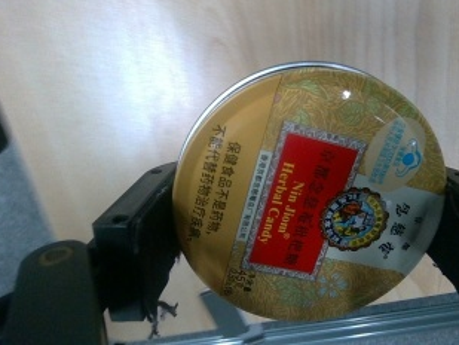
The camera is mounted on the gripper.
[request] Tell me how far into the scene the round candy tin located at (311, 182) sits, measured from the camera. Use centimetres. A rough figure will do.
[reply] The camera is 8 cm from the round candy tin located at (311, 182).
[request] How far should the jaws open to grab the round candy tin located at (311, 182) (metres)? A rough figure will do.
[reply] About 0.07 m, judging by the image.
